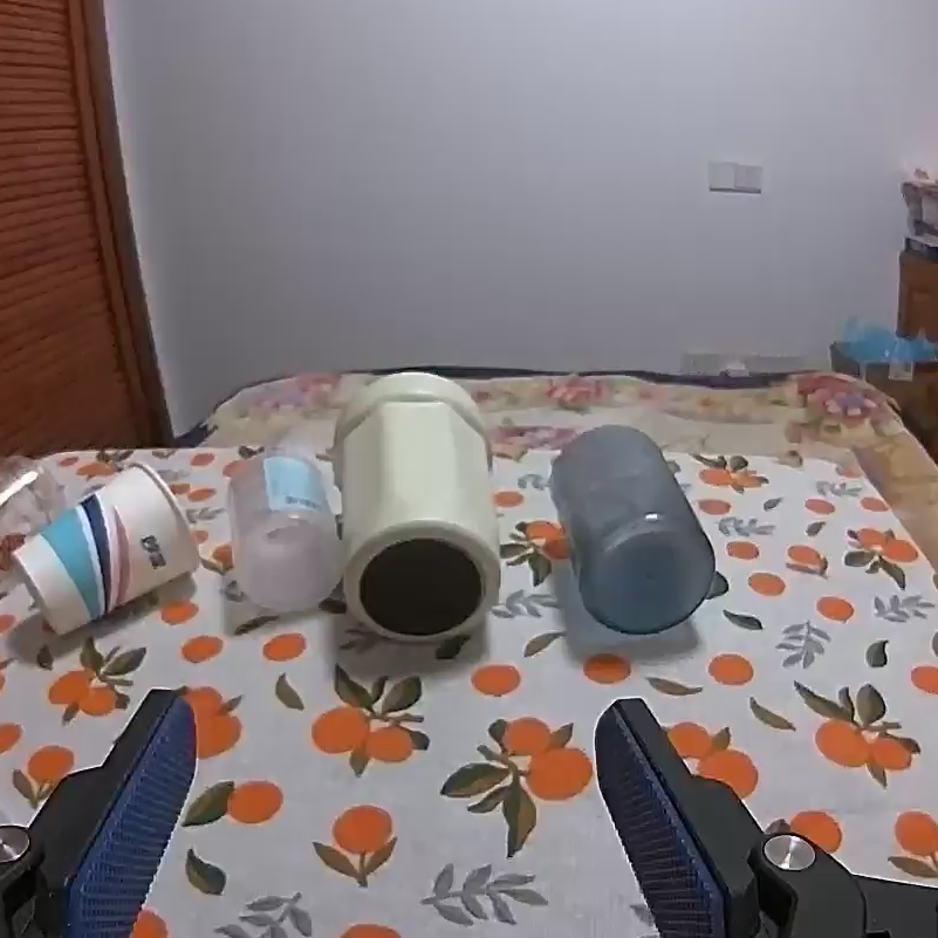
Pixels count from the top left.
depth of the dark blue-grey translucent tumbler located at column 638, row 545: 29 cm
the dark blue-grey translucent tumbler located at column 638, row 545 width across: 6 cm
range the pale blue label located at column 294, row 486 to the dark blue-grey translucent tumbler located at column 638, row 545: 17 cm
